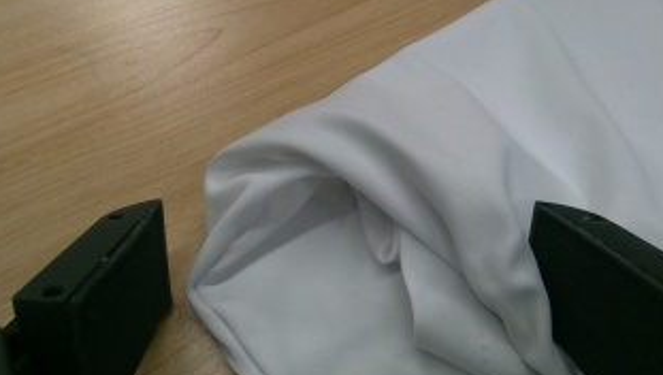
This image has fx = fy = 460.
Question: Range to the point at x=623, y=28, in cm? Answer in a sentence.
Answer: From where the picture was taken, the point at x=623, y=28 is about 16.1 cm away.

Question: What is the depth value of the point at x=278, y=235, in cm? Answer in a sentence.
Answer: Measured from the camera, the point at x=278, y=235 is 9.9 cm away.

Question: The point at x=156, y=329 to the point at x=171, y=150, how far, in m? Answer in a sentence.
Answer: The distance of the point at x=156, y=329 from the point at x=171, y=150 is about 0.047 m.

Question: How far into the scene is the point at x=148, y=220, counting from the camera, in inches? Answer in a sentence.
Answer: Looking through the camera, the point at x=148, y=220 is about 3.1 in away.

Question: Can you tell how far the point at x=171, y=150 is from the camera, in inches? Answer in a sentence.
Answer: Looking through the camera, the point at x=171, y=150 is about 4.7 in away.

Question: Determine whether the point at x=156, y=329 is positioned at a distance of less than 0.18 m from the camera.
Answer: Yes

